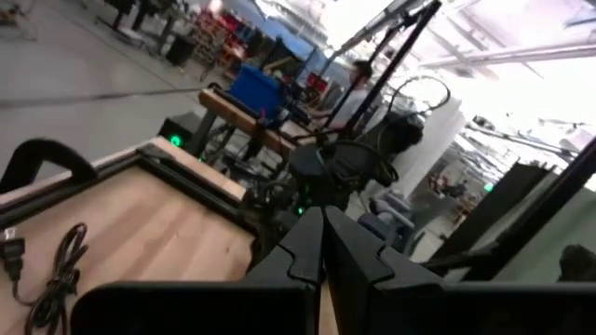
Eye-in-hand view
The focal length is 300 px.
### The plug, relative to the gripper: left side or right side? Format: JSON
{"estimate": "left"}

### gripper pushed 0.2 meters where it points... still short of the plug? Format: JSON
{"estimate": false}

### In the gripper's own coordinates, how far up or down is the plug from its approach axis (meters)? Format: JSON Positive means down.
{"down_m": 0.121}

